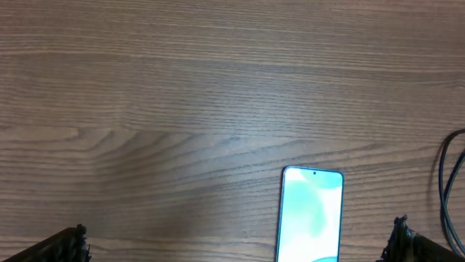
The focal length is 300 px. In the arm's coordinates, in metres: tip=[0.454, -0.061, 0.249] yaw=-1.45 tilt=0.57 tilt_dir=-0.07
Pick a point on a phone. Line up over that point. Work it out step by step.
Phone: at (312, 186)
Going straight down, the gripper lands at: (200, 191)
Gap right in the image ≈ 0.133 m
Gap up in the image ≈ 0.007 m
Image right, in the arm's axes = (cos(yaw), sin(yaw)) = (cos(-1.45), sin(-1.45)) = (0.121, -0.993)
Image up, in the arm's axes = (-sin(yaw), cos(yaw)) = (0.993, 0.121)
Move = gap right * image right + gap up * image up = 0.133 * (0.121, -0.993) + 0.007 * (0.993, 0.121) = (0.023, -0.131) m
Goal = tip + move = (0.454, -0.061) + (0.023, -0.131) = (0.477, -0.192) m
Distance to move = sqrt(0.023^2 + (-0.131)^2) = 0.133 m
Already lined up (within 0.02 m)? 0.133 >= 0.02, so no
